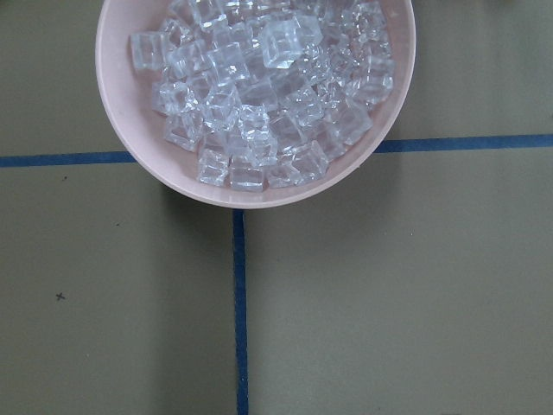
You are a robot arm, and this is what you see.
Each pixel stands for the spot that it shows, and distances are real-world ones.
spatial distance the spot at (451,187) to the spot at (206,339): 0.248 meters
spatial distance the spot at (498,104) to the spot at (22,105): 0.422 meters
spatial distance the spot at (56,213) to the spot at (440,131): 0.348 meters
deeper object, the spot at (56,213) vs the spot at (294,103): The spot at (56,213)
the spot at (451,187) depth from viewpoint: 0.334 meters
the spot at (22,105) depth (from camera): 0.371 meters
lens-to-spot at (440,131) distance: 0.336 meters
